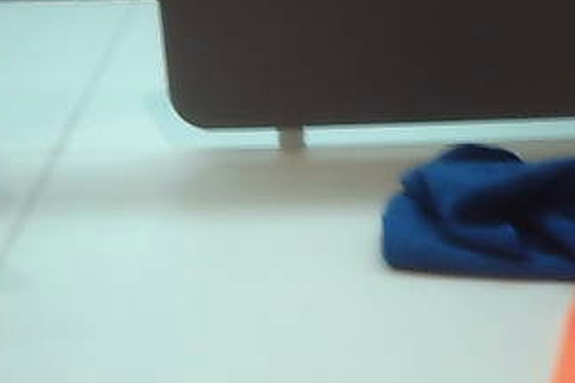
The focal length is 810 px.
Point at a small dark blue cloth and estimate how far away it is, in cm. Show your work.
Position in the image: (532, 227)
Edge pixels: (545, 279), (564, 158)
Apparent span = √((564 - 545)² + (279 - 158)²) = 122 px
True span ≈ 7.9 cm
Distance from the camera = focal length · true span / apparent span = 810 · 7.9 / 122 = 52.5 cm
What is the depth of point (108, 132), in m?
0.749
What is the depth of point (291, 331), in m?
0.447
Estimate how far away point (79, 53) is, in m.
1.019
